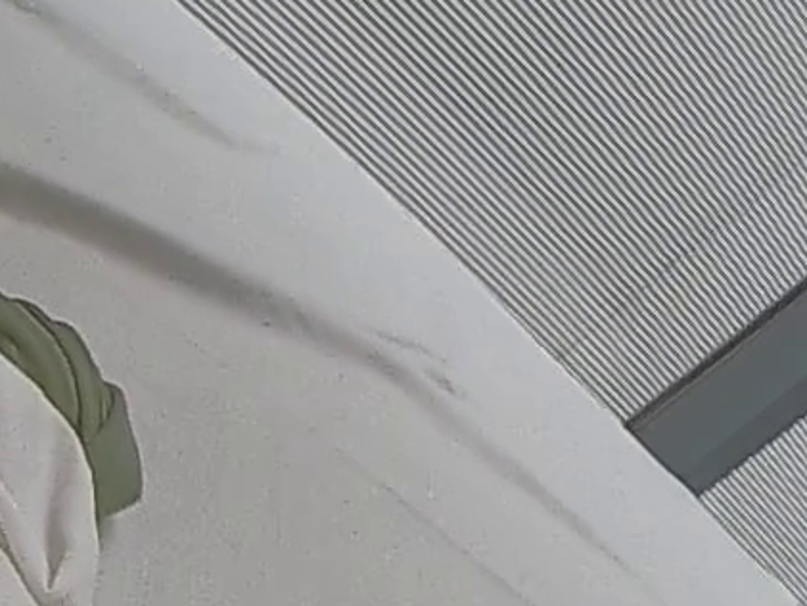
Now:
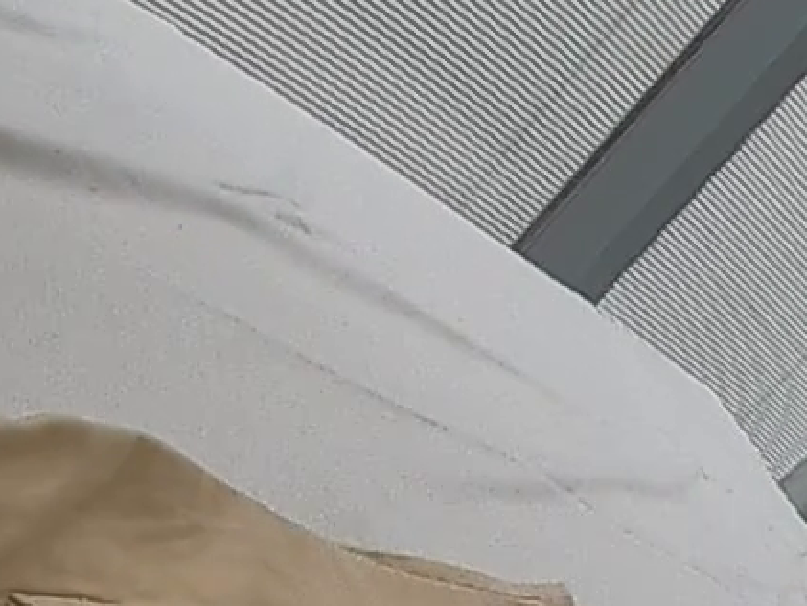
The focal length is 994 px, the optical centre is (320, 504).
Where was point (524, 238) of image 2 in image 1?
[638, 419]
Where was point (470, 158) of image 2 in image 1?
[585, 316]
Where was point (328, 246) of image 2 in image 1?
[467, 413]
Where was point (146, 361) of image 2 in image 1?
[297, 523]
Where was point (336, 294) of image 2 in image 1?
[471, 467]
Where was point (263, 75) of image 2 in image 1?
[411, 215]
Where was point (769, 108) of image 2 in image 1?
out of view
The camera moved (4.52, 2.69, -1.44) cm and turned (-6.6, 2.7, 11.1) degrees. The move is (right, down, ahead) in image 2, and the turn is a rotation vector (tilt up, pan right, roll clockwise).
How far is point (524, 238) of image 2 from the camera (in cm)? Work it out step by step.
Same point in image 1: (638, 419)
Lens distortion: too large to triangulate
Estimated depth ≈ 152.0 cm
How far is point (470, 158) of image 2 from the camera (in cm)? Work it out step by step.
Same point in image 1: (585, 316)
Lens distortion: too large to triangulate
Estimated depth ≈ 138.9 cm
